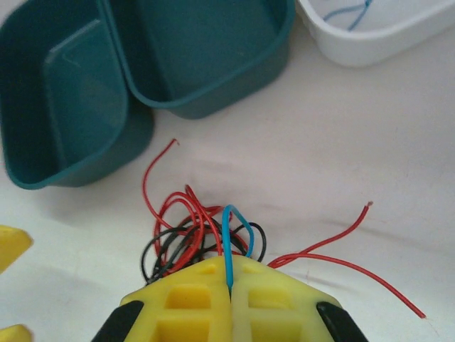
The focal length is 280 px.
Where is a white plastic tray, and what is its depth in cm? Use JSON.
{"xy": [379, 35], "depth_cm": 19.8}
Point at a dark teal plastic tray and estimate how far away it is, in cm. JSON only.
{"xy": [195, 56], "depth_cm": 32.1}
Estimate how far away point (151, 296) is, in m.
0.066
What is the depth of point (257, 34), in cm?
29.9
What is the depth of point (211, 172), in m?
0.289
